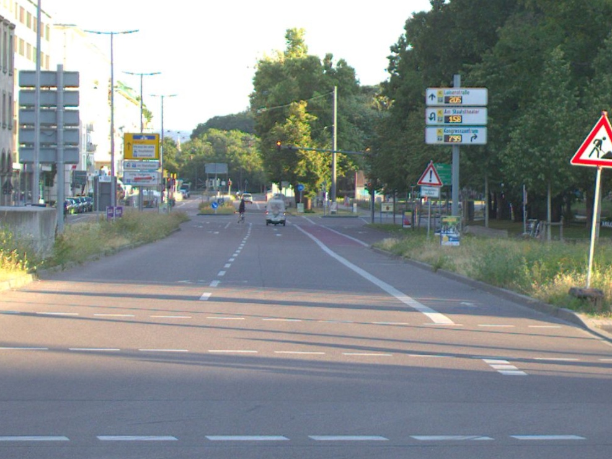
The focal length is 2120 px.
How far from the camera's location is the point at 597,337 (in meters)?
27.0

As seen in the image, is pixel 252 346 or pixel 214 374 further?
pixel 252 346

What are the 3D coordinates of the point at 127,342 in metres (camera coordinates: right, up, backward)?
(-1.95, -1.23, -23.15)

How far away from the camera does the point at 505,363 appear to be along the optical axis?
73.9ft

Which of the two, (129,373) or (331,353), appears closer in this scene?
(129,373)

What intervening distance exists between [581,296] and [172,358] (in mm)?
11718

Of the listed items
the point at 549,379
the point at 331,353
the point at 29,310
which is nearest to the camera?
the point at 549,379

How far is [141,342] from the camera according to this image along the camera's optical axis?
2322 cm

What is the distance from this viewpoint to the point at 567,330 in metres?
28.2

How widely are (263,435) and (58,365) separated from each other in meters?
5.86

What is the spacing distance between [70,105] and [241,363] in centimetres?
4345

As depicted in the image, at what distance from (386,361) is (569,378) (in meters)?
2.16

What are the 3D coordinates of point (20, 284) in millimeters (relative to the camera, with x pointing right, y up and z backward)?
(-4561, -874, -33953)

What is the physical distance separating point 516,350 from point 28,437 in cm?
1098

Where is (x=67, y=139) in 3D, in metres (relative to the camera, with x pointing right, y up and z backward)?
(-7.16, 2.68, -63.89)

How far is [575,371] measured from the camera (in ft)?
72.3

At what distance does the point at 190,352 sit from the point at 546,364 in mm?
3802

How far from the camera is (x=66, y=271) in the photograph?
39.8 metres

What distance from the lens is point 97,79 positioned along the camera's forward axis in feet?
210

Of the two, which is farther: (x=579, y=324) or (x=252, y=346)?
(x=579, y=324)

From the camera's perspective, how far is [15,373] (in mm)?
19504

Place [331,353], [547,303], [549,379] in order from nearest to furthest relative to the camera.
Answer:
[549,379]
[331,353]
[547,303]

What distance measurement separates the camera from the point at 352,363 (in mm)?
21647
